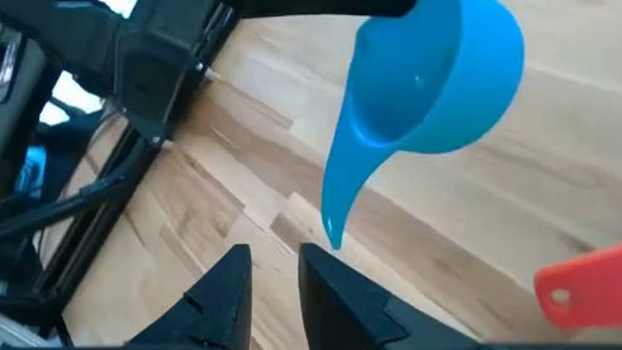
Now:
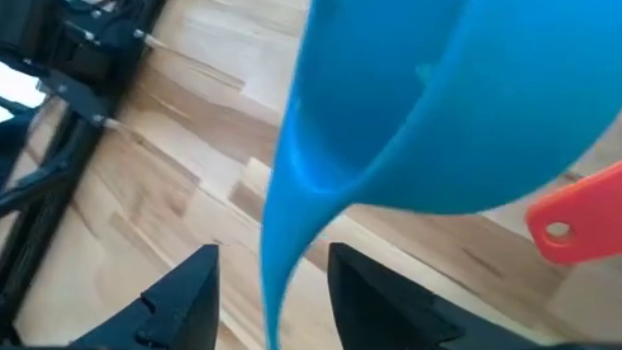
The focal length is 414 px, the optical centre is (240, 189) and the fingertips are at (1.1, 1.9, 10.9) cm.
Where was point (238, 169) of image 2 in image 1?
[280, 201]
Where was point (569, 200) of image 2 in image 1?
[572, 273]
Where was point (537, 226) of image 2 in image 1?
[543, 289]
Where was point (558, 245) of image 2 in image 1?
[559, 308]
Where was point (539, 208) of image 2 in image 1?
[546, 274]
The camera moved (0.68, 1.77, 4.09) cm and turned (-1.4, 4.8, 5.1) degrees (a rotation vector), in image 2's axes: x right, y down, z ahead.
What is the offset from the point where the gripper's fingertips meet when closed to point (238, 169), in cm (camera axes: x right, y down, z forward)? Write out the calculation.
Match in image 1: (280, 201)
Lens distortion: small
With the camera's turn undone = (280, 201) rotated by (1.4, -4.8, -5.1) degrees = (246, 189)
Shift in y = 189 - 169 = 20 px
Pixels from centre = 189 - 189 = 0 px
Depth = (focal length * move down - pixels from centre * move ahead) / shift = (414 * 1.77 - 0 * 4.09) / 20 = (732.78 - 0) / 20 = 732.78 / 20 = 36.6 cm
Right of the camera = (x - centre x) * depth / focal length = (238 - 240) * 36.6 / 414 = -0.2 cm
Down from the camera = (y - centre y) * depth / focal length = (169 - 189) * 36.6 / 414 = -1.8 cm
From the fingertips = (right, down, depth) - fingertips = (-0.2, -1.8, 36.6) - (1.1, 1.9, 10.9) = (-1.3, -3.7, 25.7) cm
Between the fingers? no
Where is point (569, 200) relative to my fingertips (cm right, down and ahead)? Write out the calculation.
Match in image 1: (572, 273)
Lens distortion: small
With the camera's turn undone = (572, 273) rotated by (1.4, -4.8, -5.1) degrees = (523, 231)
Shift in x = 523 - 569 = -46 px
Pixels from centre = 523 - 240 = 283 px
Depth = (focal length * move right - pixels from centre * move ahead) / shift = (414 * 0.68 - 283 * 4.09) / (-46) = (281.52 - 1157.47) / (-46) = -875.95 / (-46) = 19.0 cm
Right of the camera ~ 15.3 cm
Down from the camera ~ 0.5 cm
From the fingertips = (right, down, depth) - fingertips = (15.3, 0.5, 19.0) - (1.1, 1.9, 10.9) = (14.2, -1.4, 8.1) cm
Between the fingers? no
